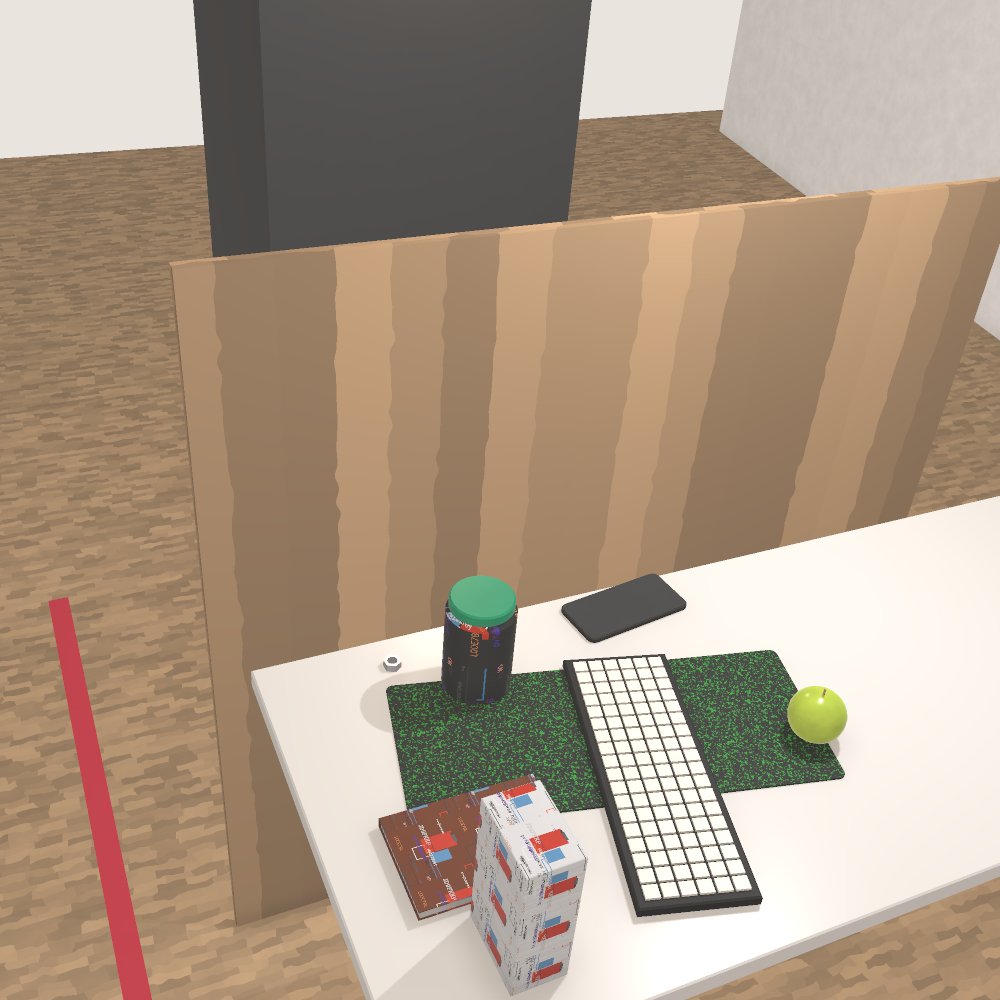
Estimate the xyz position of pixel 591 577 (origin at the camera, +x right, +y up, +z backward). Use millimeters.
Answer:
(150, -127, -1910)

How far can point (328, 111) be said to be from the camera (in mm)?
2155

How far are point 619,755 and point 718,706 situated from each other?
0.164 m

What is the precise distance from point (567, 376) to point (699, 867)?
2.384 feet

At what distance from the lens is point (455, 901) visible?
1142 mm

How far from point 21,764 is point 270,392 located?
4.110ft

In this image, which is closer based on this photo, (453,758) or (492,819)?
(492,819)

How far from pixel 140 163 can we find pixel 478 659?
4.304m

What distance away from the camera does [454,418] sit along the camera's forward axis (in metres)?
1.612

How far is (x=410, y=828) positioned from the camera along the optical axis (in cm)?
120.5

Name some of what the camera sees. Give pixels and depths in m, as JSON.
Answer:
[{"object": "nut", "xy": [392, 660], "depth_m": 1.423}, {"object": "jar", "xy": [479, 640], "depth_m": 1.308}]

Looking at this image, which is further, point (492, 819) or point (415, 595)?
point (415, 595)

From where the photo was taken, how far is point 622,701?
1376 millimetres

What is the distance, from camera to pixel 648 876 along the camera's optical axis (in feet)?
3.859

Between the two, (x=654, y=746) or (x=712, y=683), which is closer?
(x=654, y=746)

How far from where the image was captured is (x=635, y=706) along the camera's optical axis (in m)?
1.371

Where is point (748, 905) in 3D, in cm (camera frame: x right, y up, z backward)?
(25.0, -40.9, -117.4)

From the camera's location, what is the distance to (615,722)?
4.420ft
